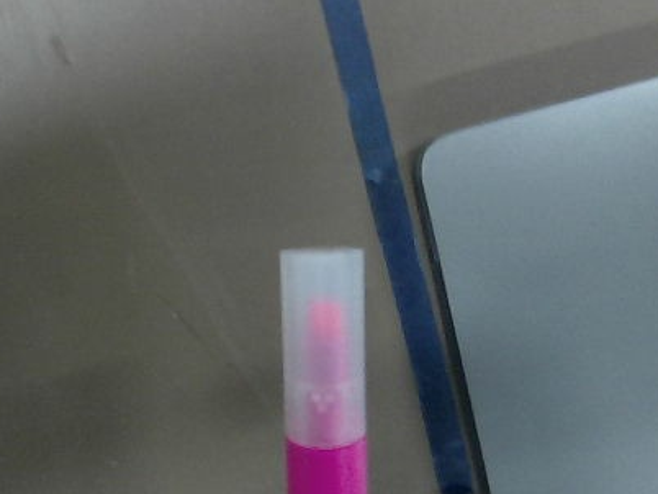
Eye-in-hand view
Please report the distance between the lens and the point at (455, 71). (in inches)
8.4 in
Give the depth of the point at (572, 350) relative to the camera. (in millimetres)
220 mm
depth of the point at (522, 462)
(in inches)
8.6 in
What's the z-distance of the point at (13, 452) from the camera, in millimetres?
199 mm
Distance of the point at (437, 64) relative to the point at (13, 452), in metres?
0.157 m
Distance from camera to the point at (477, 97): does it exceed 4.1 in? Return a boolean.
true
